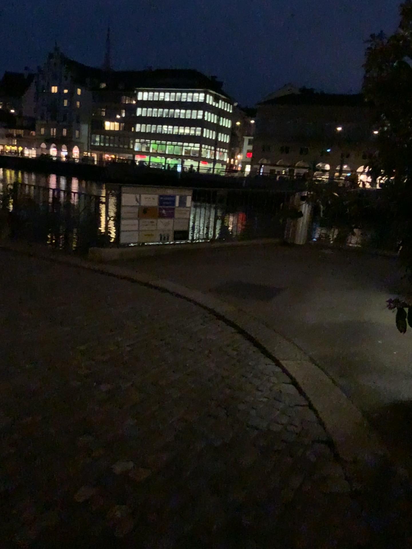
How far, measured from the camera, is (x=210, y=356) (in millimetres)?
3652

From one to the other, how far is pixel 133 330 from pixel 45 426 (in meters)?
1.77

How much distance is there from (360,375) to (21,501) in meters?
2.52

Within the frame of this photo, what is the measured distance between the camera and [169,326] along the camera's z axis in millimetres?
4348

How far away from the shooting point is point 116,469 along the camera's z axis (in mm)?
2062

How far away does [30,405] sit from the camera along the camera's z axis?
2.57 m

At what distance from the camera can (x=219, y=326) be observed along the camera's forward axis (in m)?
4.48

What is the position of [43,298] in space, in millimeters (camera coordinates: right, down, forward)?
(-1741, 318, 4887)

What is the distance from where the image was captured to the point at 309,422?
8.86 ft

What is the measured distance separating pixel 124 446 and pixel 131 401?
51 centimetres

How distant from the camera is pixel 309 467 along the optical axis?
225 centimetres

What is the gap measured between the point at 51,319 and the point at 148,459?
2331mm

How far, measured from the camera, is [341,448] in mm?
2443

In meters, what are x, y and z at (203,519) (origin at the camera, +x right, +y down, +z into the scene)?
(-0.01, 1.00, 1.81)

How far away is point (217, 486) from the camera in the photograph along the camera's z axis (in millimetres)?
2031

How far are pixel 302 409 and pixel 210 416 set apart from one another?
61 centimetres

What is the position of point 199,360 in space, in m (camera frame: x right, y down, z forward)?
(-0.04, 0.71, 3.54)
